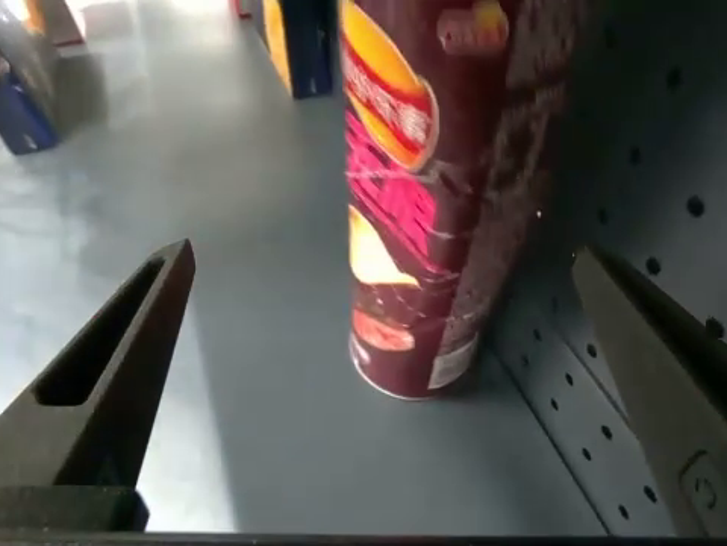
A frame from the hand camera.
Input: If I'm looking through this camera, how far away is the standing can at [423, 197]?
a. 101 mm
b. 243 mm
c. 157 mm
d. 376 mm
Output: c. 157 mm
Input: If I'm looking through this camera, how far away is the surface at [371, 153]?
a. 277 mm
b. 88 mm
c. 50 mm
d. 156 mm
Output: d. 156 mm
Input: If I'm looking through this camera, how far away is the surface at [708, 40]?
a. 276 mm
b. 141 mm
Output: b. 141 mm
Input: If I'm looking through this camera, how far away is the surface at [117, 522]?
a. 60 mm
b. 35 mm
c. 20 mm
Output: a. 60 mm
Input: If I'm looking through this camera, how far away is the surface at [76, 176]?
a. 399 mm
b. 765 mm
Output: a. 399 mm
Input: If I'm looking through this camera, how far away is the surface at [100, 111]?
a. 220 mm
b. 464 mm
c. 978 mm
d. 105 mm
Output: b. 464 mm
